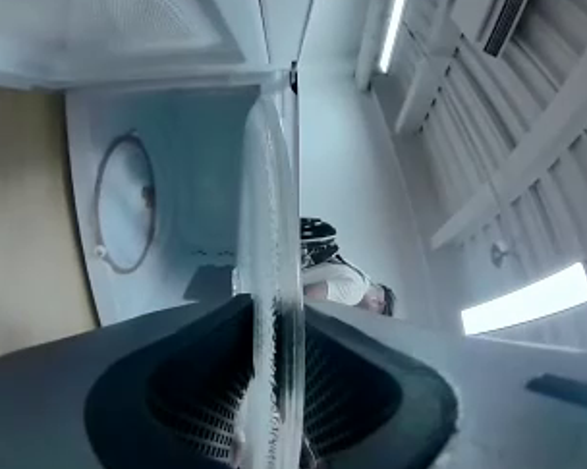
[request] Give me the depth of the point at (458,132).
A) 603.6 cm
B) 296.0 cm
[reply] B
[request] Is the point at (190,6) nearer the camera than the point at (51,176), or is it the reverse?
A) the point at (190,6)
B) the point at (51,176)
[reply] A
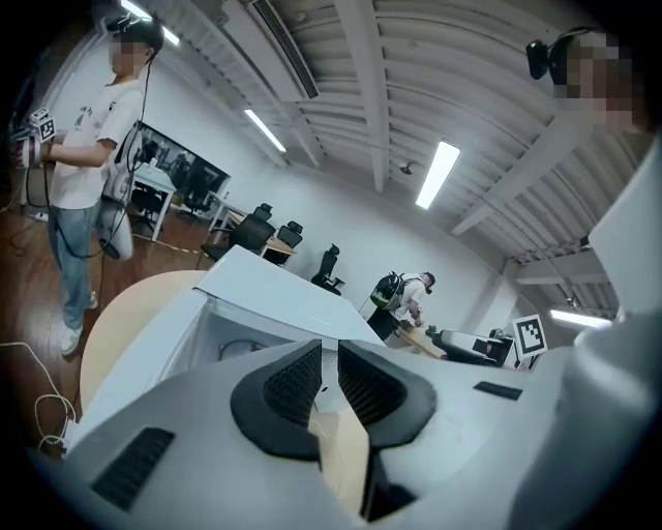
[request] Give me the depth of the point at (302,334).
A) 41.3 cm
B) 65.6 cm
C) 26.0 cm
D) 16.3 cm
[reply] C
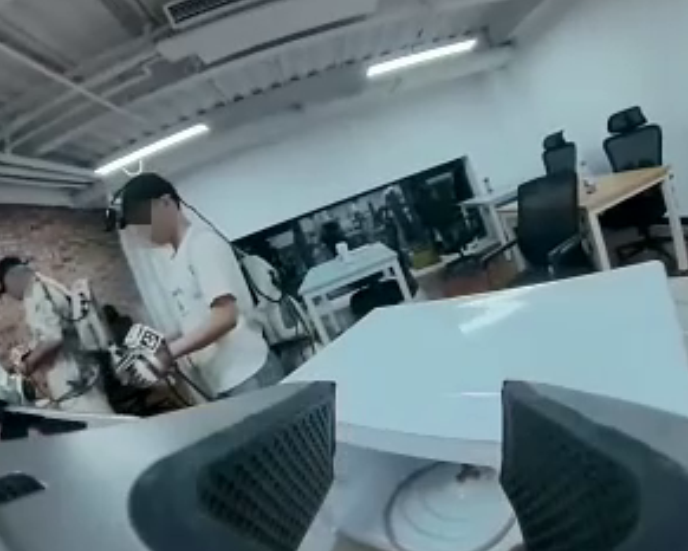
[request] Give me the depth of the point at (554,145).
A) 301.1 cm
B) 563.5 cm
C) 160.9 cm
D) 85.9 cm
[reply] A
